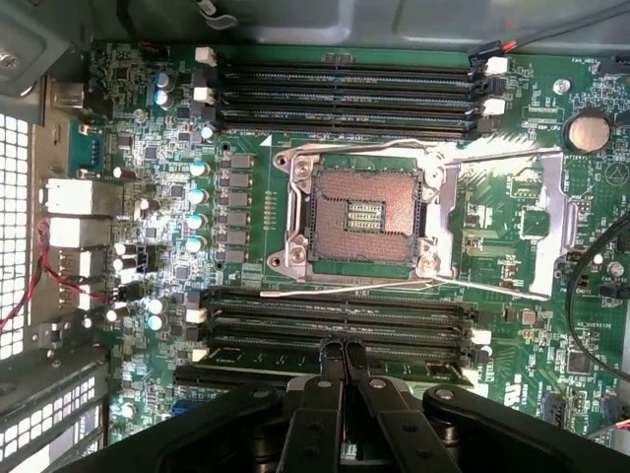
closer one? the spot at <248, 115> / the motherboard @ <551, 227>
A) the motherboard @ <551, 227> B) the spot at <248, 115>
A
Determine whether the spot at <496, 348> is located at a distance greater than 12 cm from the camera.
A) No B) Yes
B
